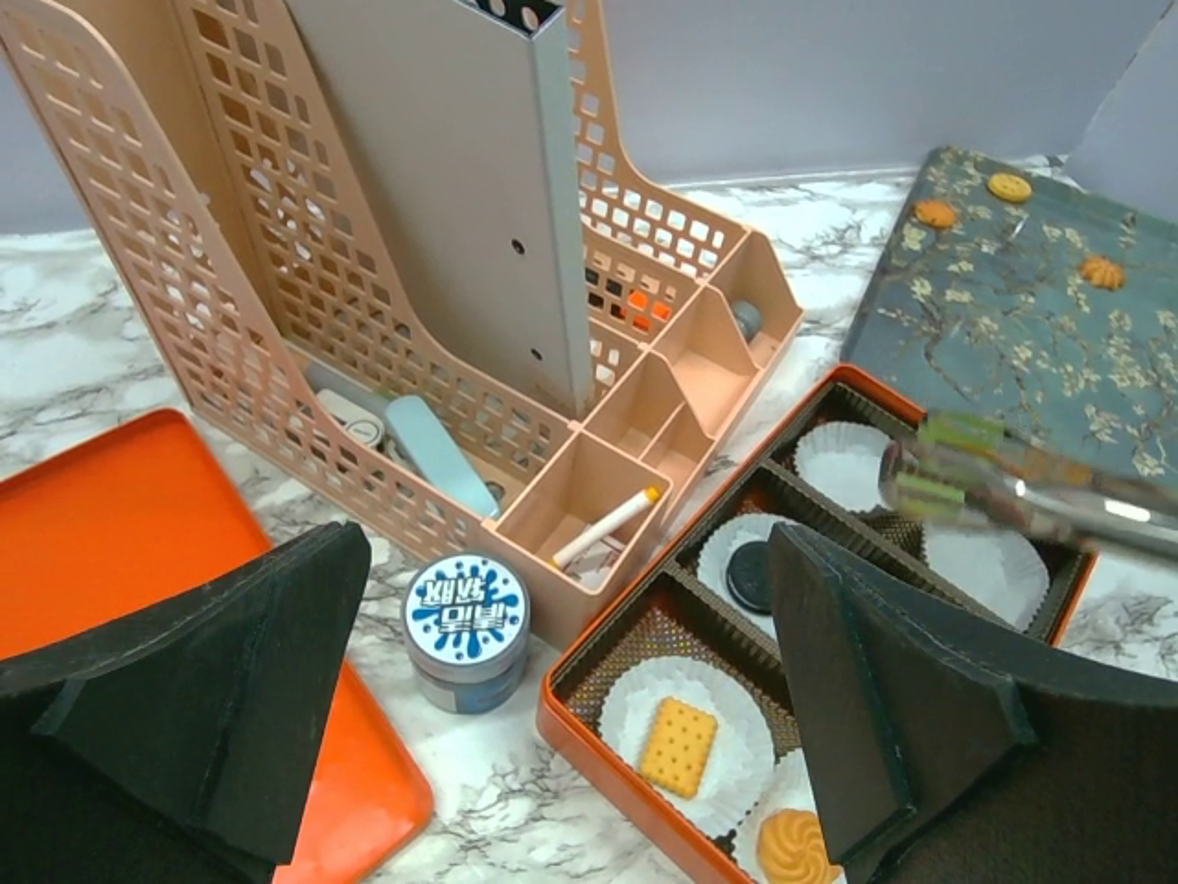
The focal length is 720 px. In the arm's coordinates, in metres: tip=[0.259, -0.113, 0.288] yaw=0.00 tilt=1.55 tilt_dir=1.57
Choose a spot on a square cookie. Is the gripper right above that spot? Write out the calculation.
Square cookie: pixel (681, 743)
Going straight down, the gripper lands at: (518, 826)
Error right in the picture ≈ 0.084 m
Error up in the picture ≈ 0.040 m
Picture right, in the arm's axes = (cos(yaw), sin(yaw)) = (cos(0.00), sin(0.00)) = (1.000, 0.000)
Picture up, in the arm's axes = (-sin(yaw), cos(yaw)) = (0.000, 1.000)
Move = error right × picture right + error up × picture up = 0.084 × (1.000, 0.000) + 0.040 × (0.000, 1.000) = (0.084, 0.040) m
Target = tip + move = (0.259, -0.113) + (0.084, 0.040) = (0.343, -0.073) m
Distance to move = √(0.084² + 0.040²) = 0.093 m
Lined up (within 0.02 m)? 0.093 ≥ 0.02, so no
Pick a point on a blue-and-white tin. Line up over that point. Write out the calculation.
Blue-and-white tin: pixel (466, 627)
Going straight down, the gripper lands at: (518, 826)
Error right in the picture ≈ -0.032 m
Error up in the picture ≈ 0.076 m
Picture right, in the arm's axes = (cos(yaw), sin(yaw)) = (cos(0.00), sin(0.00)) = (1.000, 0.000)
Picture up, in the arm's axes = (-sin(yaw), cos(yaw)) = (0.000, 1.000)
Move = error right × picture right + error up × picture up = -0.032 × (1.000, 0.000) + 0.076 × (0.000, 1.000) = (-0.032, 0.076) m
Target = tip + move = (0.259, -0.113) + (-0.032, 0.076) = (0.227, -0.037) m
Distance to move = √((-0.032)² + 0.076²) = 0.082 m
Lined up before the move (within 0.02 m)? 0.082 ≥ 0.02, so no
